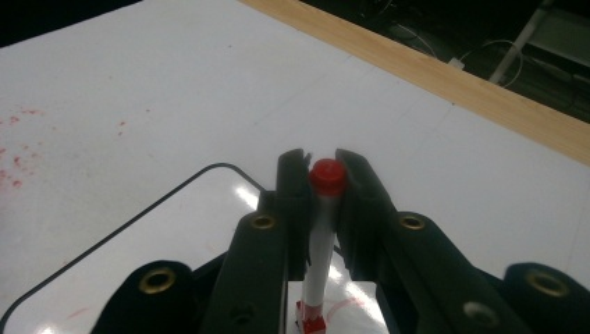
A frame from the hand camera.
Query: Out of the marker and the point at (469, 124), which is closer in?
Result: the marker
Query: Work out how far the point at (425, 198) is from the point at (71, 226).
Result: about 24.5 centimeters
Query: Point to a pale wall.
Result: can't see any pale wall
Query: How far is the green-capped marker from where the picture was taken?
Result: green-capped marker not found
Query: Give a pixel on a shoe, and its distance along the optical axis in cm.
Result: can't see any shoe
